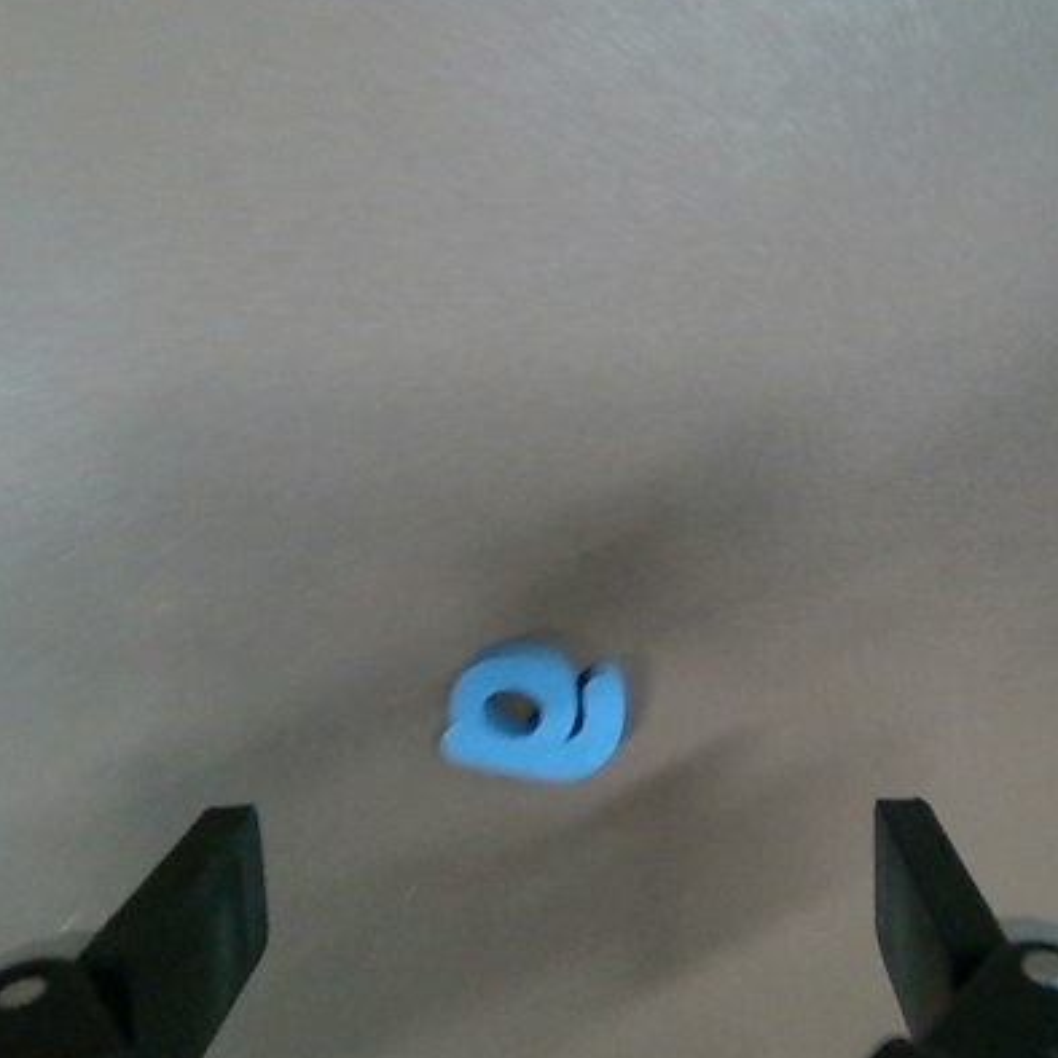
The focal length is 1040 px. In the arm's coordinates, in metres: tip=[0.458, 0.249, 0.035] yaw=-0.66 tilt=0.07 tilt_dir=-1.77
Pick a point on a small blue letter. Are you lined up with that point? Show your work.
Small blue letter: at (535, 715)
Going straight down, the gripper lands at: (575, 715)
Offset right in the image ≈ -0.008 m
Offset up in the image ≈ -0.003 m
Image right, in the arm's axes = (cos(yaw), sin(yaw)) = (cos(-0.66), sin(-0.66)) = (0.790, -0.613)
Image up, in the arm's axes = (-sin(yaw), cos(yaw)) = (0.613, 0.790)
Move = offset right * image right + offset up * image up = -0.008 * (0.790, -0.613) + (-0.003) * (0.613, 0.790) = (-0.008, 0.003) m
Goal = tip + move = (0.458, 0.249) + (-0.008, 0.003) = (0.450, 0.252) m
Length of the move = sqrt((-0.008)^2 + 0.003^2) = 0.009 m
Lined up (within 0.02 m)? 0.009 < 0.02, so yes
